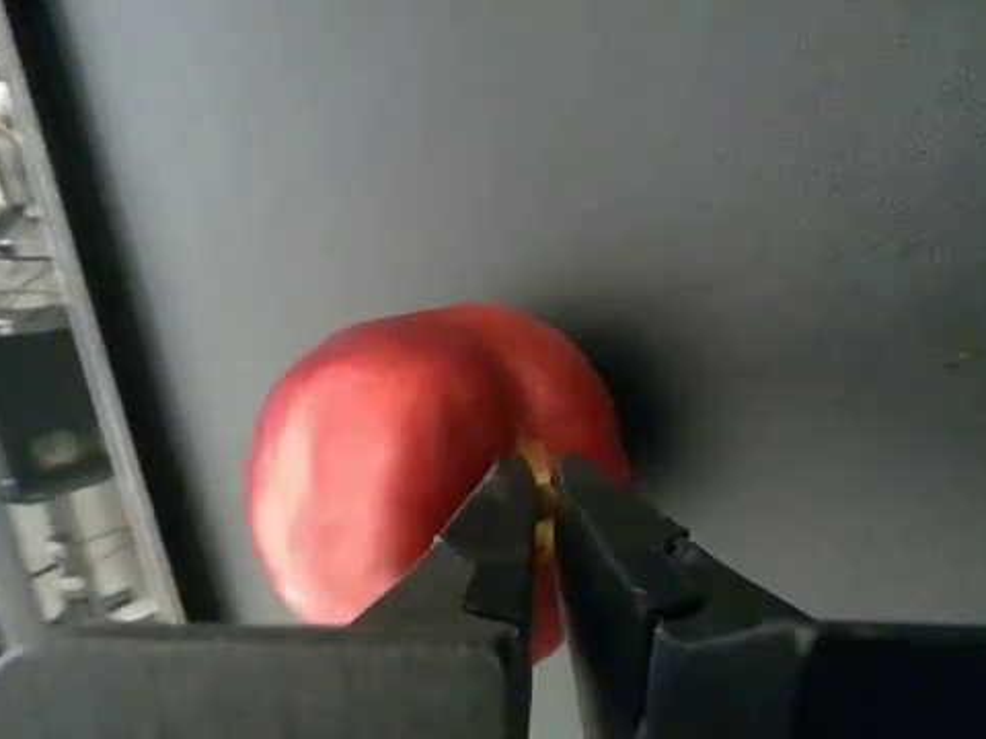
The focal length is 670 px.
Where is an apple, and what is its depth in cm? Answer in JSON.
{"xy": [438, 391], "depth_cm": 11.3}
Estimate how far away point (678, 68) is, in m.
0.125
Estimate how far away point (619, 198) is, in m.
0.138
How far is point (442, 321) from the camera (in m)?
0.128
